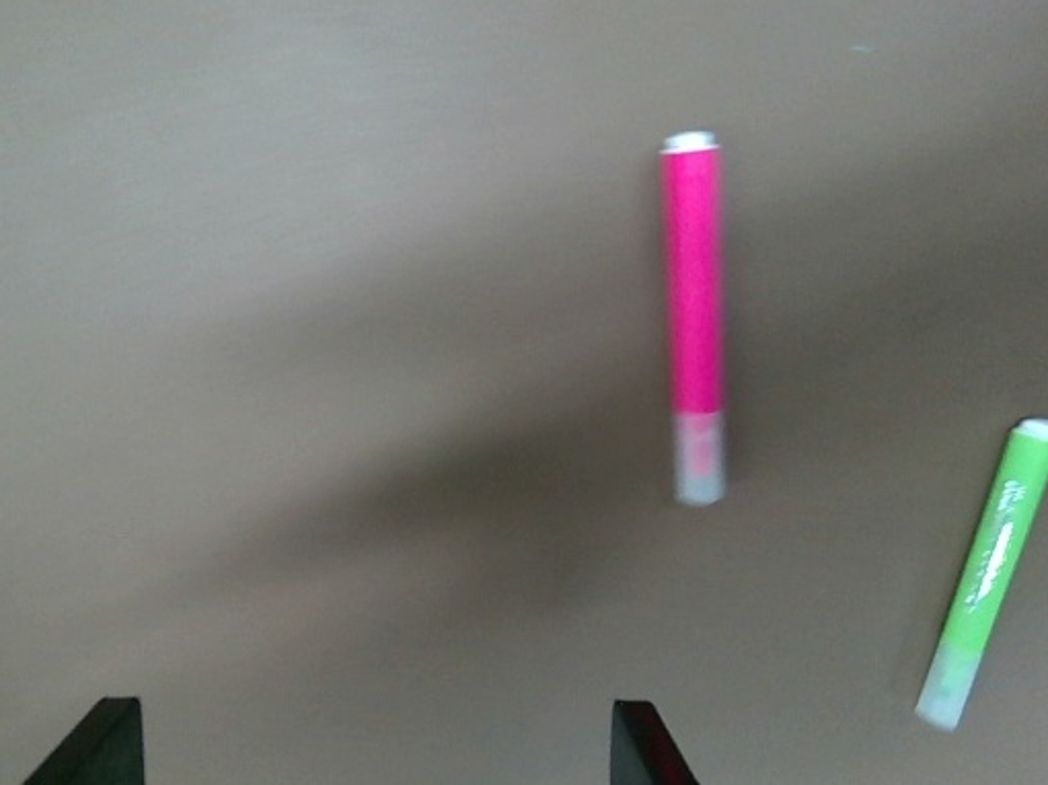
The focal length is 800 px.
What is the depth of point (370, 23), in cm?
24.7
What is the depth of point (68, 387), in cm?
27.7
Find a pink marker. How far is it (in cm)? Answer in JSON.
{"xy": [691, 157], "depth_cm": 25.9}
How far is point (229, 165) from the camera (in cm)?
25.8
